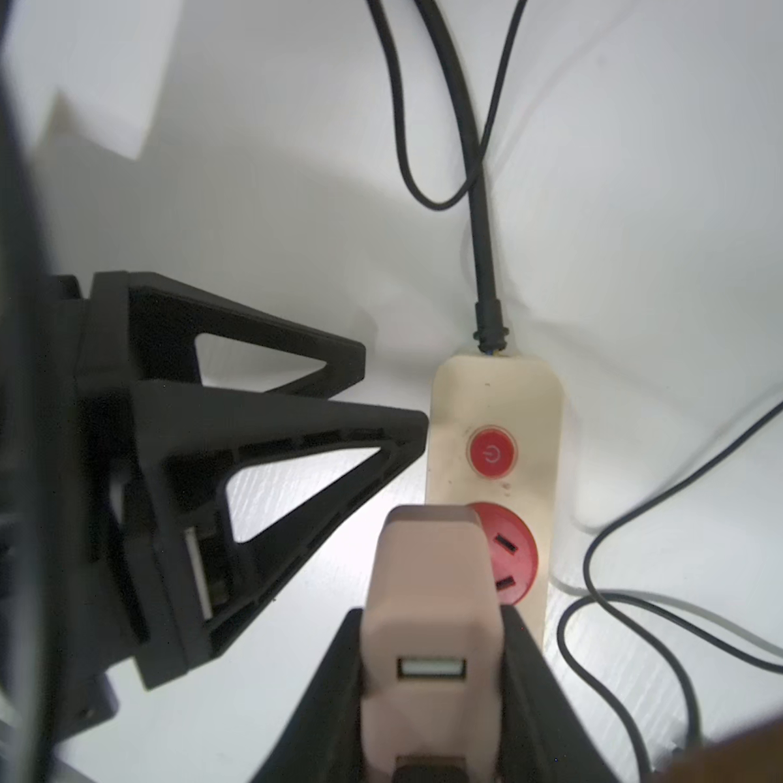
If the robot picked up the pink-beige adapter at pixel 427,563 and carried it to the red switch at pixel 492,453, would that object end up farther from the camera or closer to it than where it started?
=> farther
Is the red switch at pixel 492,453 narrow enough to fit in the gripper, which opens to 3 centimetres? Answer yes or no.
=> yes
